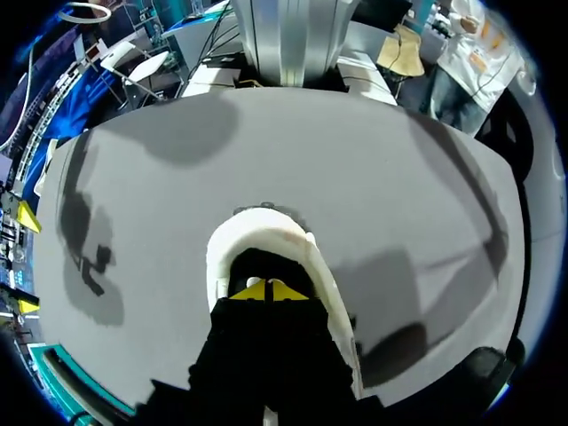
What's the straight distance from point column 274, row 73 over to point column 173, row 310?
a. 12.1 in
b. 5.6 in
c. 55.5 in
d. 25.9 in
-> d
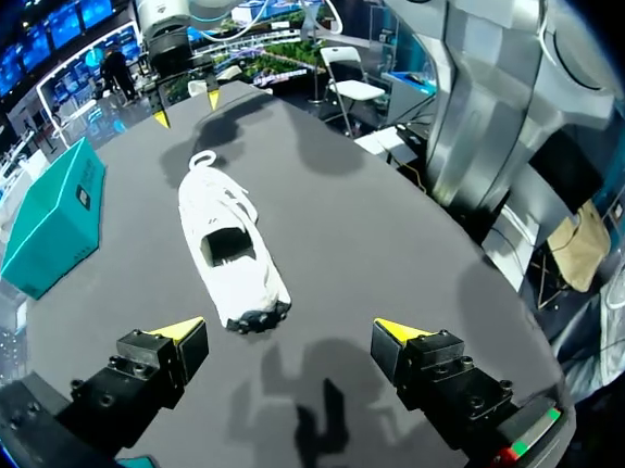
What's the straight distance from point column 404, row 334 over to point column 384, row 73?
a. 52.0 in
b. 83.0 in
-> a
